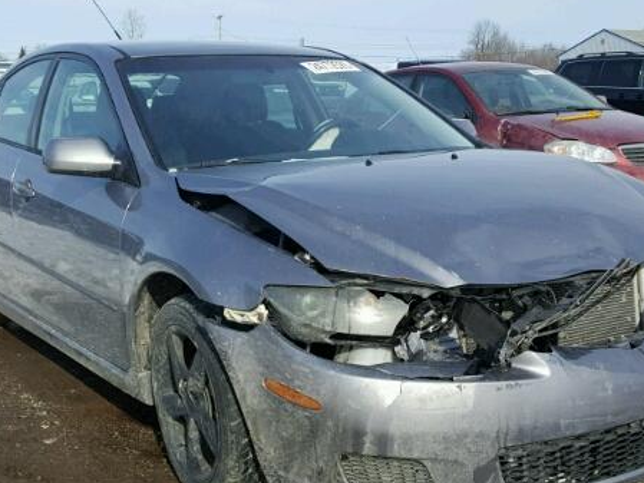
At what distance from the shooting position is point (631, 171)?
8.51 meters

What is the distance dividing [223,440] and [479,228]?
1.10 metres

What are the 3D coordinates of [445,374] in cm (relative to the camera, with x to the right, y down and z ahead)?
(36, 39, 280)

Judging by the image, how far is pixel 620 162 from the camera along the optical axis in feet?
28.1

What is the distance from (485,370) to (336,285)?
0.52 meters

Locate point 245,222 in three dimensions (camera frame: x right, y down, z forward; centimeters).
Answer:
(-26, -6, 334)

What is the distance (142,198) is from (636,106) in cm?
1434

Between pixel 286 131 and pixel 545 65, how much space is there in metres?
54.2

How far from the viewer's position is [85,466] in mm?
3925

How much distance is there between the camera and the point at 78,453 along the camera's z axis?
4.06 meters

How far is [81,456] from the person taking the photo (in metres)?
4.03

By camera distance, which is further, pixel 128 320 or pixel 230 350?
pixel 128 320

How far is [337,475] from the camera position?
2866 mm

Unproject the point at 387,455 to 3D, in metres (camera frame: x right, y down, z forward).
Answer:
(0.19, 0.62, 2.77)

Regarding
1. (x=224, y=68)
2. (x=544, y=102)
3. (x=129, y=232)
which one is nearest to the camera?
(x=129, y=232)

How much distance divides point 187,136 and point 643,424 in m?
2.15

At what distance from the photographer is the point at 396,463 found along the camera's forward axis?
282 centimetres

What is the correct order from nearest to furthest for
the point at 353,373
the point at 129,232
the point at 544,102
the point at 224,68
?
the point at 353,373 < the point at 129,232 < the point at 224,68 < the point at 544,102

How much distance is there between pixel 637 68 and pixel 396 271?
14.9 m

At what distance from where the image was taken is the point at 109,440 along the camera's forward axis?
4.19m

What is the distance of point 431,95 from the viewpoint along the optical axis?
10164mm

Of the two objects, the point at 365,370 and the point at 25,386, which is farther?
the point at 25,386
